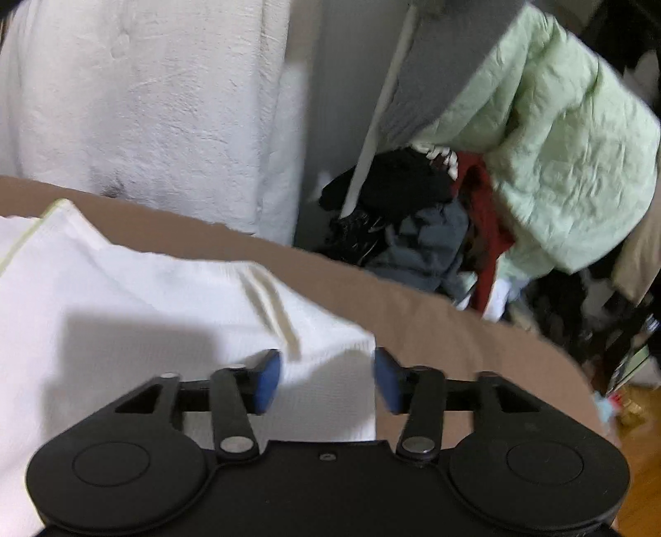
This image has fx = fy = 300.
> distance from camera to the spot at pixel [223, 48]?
0.284 m
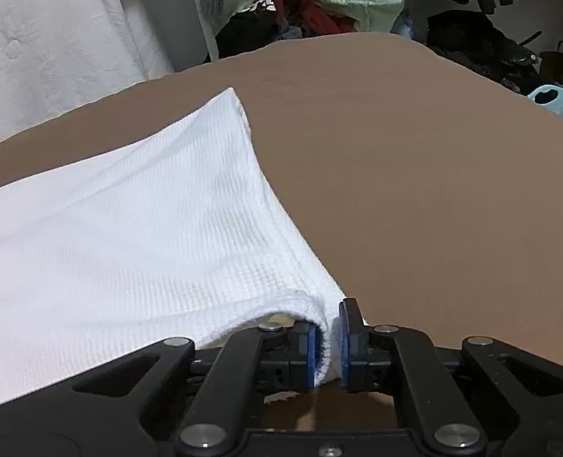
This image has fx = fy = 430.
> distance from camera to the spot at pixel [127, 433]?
0.058 m
